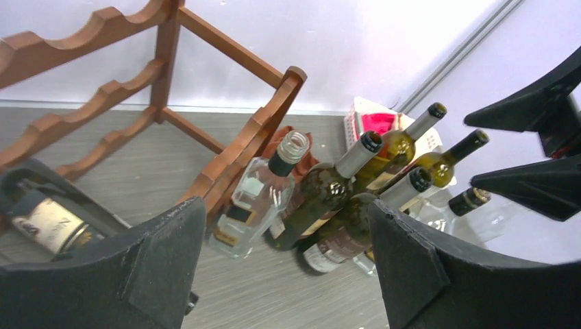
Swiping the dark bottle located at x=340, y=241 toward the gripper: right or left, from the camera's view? Left
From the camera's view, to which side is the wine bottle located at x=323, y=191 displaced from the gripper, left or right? Right
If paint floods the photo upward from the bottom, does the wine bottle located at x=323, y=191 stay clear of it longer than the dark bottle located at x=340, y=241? Yes
